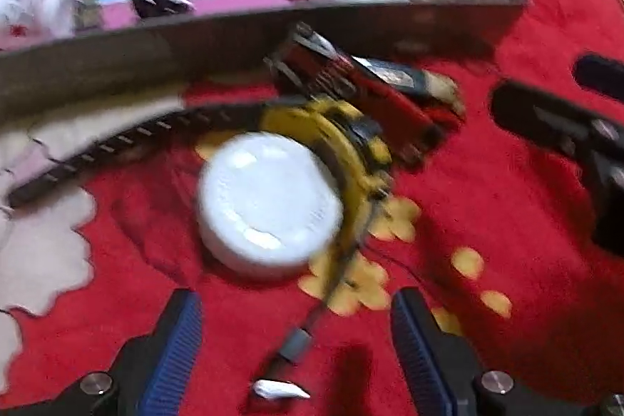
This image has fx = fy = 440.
Prompt: What's the actual width across the white round lid at [270, 208]?
Response: 1.9 in

